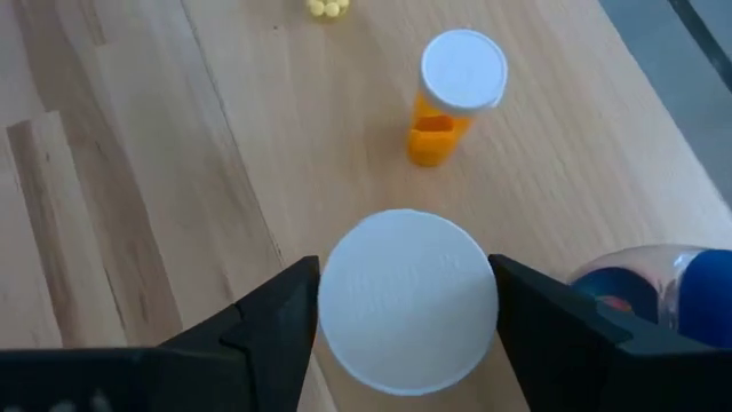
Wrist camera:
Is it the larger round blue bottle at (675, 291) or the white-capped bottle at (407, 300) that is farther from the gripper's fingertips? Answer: The larger round blue bottle
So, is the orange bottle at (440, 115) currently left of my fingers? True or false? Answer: False
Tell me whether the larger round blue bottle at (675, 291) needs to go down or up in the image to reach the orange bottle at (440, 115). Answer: Up
